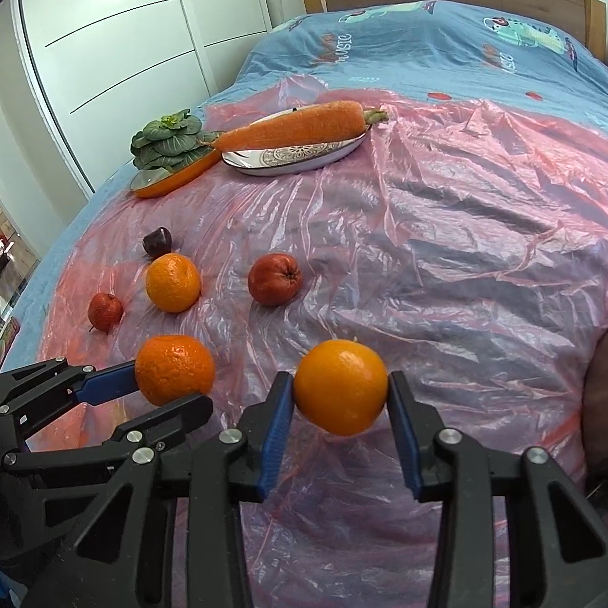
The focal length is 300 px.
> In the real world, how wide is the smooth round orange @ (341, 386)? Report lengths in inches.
1.4 inches
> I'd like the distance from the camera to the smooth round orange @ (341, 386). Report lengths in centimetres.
10.4 centimetres
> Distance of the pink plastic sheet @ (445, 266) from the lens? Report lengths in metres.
0.171 metres
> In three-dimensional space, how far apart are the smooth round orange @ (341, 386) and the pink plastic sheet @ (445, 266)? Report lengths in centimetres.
10.5 centimetres
